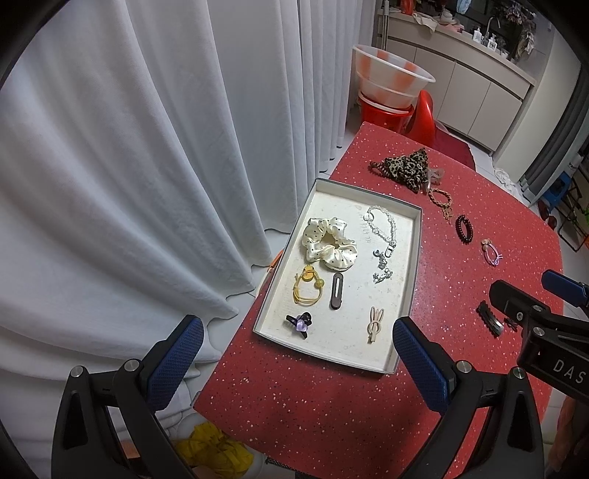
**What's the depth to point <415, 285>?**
345 millimetres

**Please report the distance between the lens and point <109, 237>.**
269 millimetres

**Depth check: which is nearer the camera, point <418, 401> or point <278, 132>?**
Point <418, 401>

